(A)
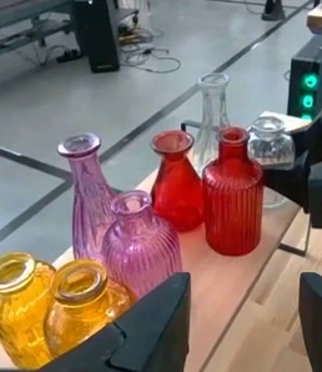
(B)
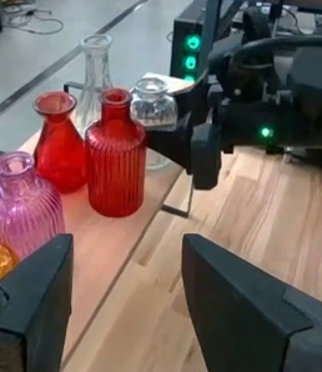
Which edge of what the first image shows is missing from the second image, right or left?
left
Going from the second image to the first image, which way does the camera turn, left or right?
left
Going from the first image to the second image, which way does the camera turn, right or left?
right
